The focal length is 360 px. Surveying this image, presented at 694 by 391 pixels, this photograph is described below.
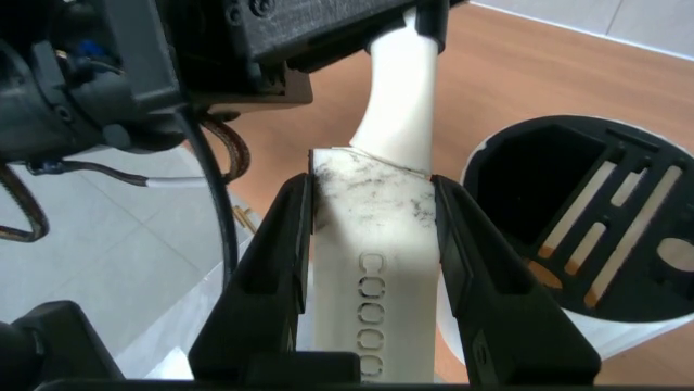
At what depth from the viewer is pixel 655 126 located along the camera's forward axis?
19.34 inches

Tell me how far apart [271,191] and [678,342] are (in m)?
0.500

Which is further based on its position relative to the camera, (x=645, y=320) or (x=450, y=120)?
(x=450, y=120)

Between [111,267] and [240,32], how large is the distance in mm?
1139

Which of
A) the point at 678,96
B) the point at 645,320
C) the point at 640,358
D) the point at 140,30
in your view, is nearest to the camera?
the point at 140,30

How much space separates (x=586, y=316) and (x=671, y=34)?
0.578 m

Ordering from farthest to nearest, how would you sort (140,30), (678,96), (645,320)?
(678,96), (645,320), (140,30)

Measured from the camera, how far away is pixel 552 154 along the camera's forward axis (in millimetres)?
246

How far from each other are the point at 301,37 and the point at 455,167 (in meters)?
0.413

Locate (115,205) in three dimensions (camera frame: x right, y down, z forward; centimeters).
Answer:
(-62.7, 2.6, 96.0)

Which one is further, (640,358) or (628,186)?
(640,358)

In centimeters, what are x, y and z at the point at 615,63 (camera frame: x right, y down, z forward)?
(45.0, -22.0, 57.9)

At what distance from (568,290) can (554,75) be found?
533 mm

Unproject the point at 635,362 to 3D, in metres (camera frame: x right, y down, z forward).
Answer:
(0.277, 0.158, 0.332)

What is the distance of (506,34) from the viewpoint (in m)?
0.682

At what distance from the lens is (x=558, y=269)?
202 mm

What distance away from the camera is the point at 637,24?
537mm

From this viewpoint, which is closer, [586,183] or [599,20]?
[586,183]

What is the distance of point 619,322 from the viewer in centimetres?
18.0

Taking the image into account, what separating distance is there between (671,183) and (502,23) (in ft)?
2.008

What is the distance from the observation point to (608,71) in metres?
0.580

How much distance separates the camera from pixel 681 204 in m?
0.206

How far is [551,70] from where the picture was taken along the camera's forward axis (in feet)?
1.997
